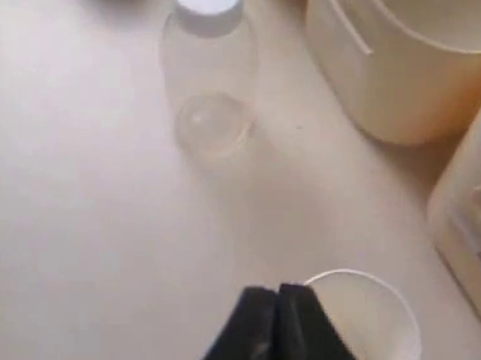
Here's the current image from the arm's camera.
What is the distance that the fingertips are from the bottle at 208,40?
10 inches
